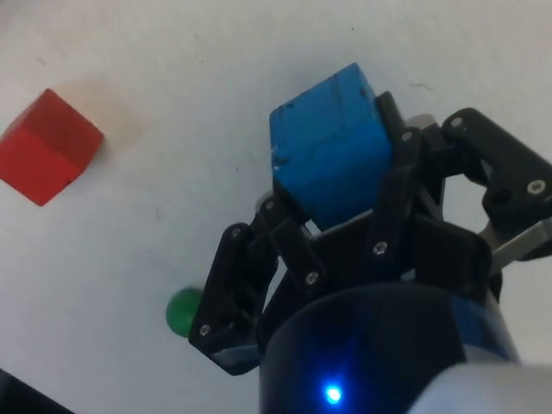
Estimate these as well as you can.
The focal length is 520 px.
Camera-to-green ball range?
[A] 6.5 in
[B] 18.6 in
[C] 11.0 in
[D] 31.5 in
B
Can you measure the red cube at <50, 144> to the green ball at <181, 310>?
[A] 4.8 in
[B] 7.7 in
B
